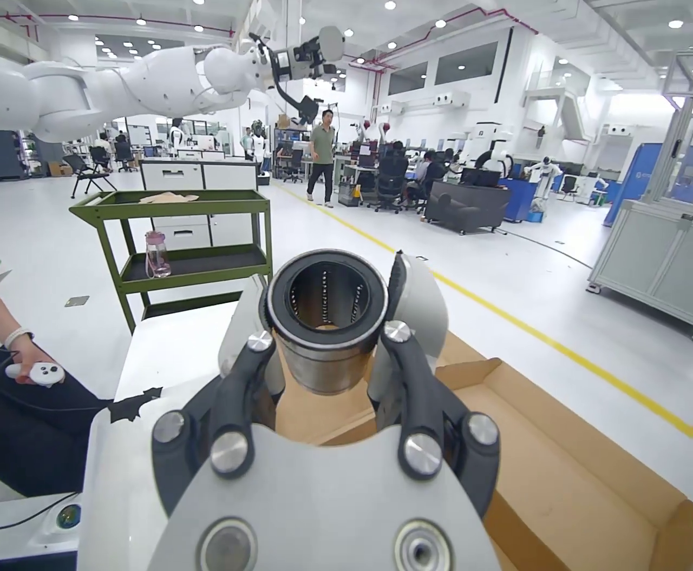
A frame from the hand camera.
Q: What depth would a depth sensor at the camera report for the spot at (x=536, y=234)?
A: 3.39 metres.
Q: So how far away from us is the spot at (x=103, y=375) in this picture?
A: 1.19 metres.
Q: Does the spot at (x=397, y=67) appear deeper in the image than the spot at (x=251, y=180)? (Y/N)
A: Y.
